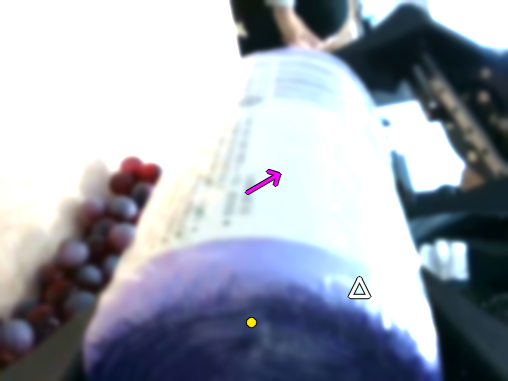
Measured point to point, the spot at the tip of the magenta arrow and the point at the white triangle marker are 0.026 m apart.
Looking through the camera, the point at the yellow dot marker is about 0.068 m away.
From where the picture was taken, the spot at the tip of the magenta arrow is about 0.086 m away.
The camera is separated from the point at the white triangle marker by 0.070 m.
